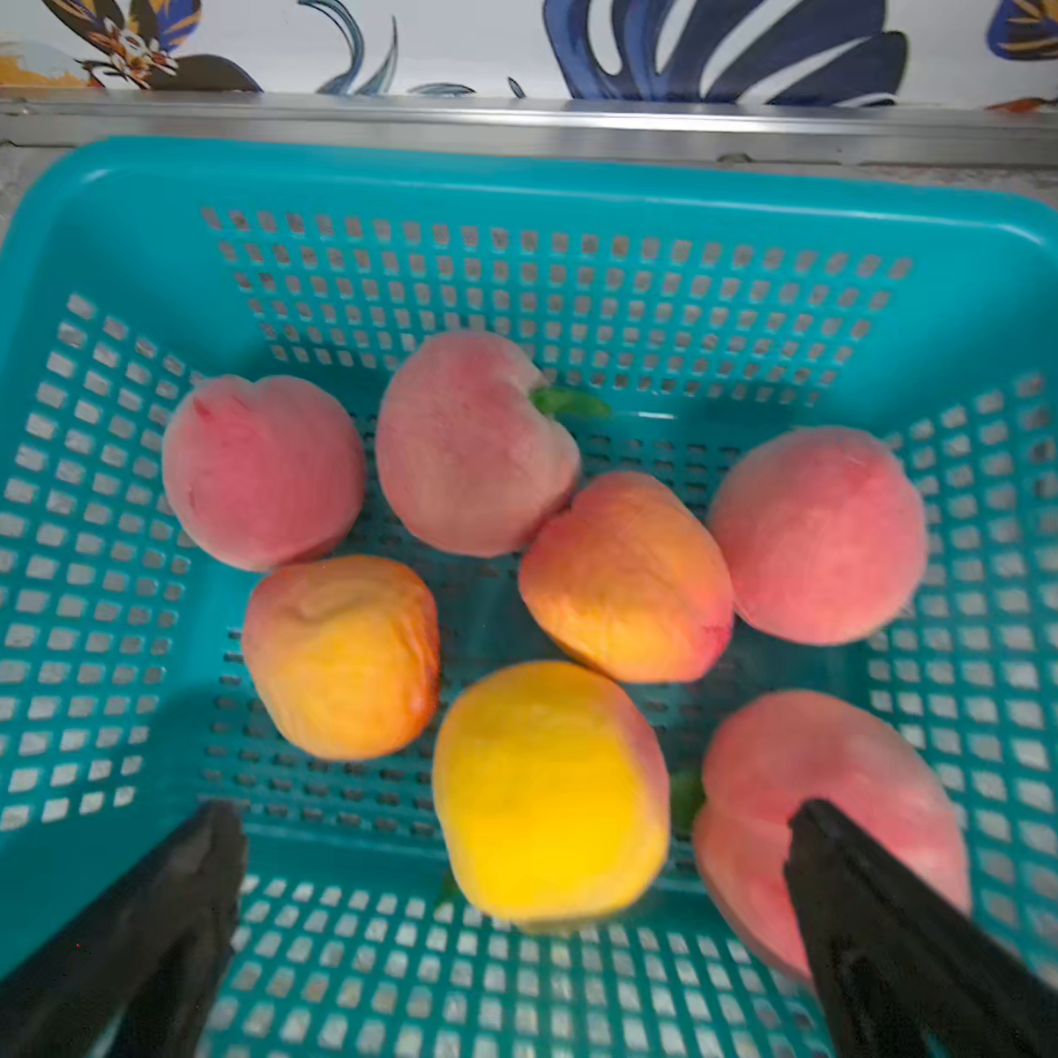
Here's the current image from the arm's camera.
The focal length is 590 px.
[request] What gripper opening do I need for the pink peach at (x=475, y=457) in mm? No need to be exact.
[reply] 60 mm
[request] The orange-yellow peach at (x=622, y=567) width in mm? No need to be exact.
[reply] 69 mm
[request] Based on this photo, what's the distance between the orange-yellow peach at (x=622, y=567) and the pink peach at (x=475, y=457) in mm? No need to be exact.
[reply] 60 mm
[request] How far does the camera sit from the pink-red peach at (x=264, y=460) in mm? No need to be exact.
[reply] 211 mm
